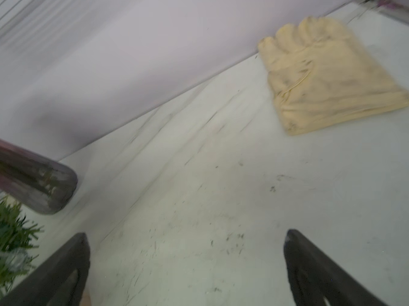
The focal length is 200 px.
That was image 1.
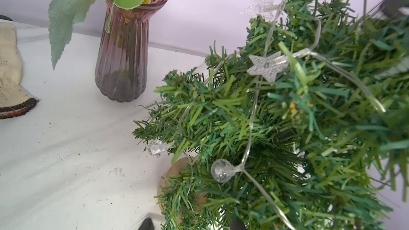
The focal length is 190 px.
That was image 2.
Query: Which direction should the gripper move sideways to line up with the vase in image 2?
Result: left
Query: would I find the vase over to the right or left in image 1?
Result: left
